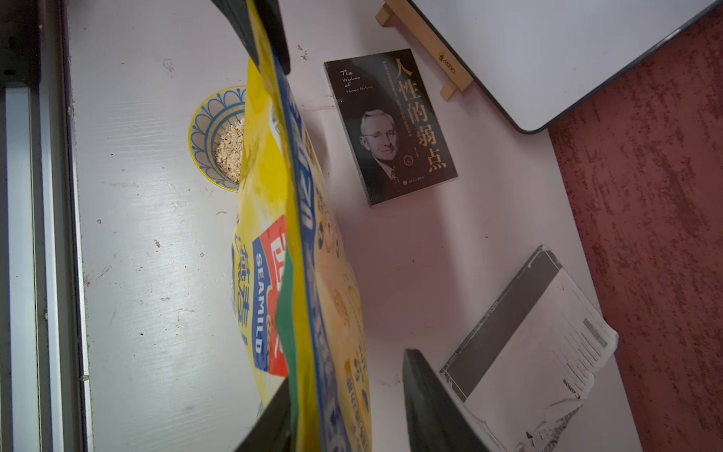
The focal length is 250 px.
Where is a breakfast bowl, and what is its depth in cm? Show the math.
Location: (222, 110)
Opposite edges: (211, 181), (219, 91)
Apparent size = sqrt((219 - 211)^2 + (181 - 91)^2) = 90 px
True size: about 9.7 cm
Depth = focal length * true size / apparent size = 250 * 9.7 / 90 = 26.9 cm
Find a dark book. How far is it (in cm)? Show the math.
Location: (400, 149)
Opposite edges: (368, 55), (413, 190)
Apparent size = sqrt((413 - 368)^2 + (190 - 55)^2) = 142 px
True size: about 20.6 cm
Depth = focal length * true size / apparent size = 250 * 20.6 / 142 = 36.3 cm
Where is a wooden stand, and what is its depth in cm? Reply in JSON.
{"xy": [430, 44], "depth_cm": 37.1}
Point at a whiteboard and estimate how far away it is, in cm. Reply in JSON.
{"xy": [540, 52], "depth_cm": 32.7}
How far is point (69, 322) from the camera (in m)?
0.270
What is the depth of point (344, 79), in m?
0.373
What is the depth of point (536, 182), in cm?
44.0
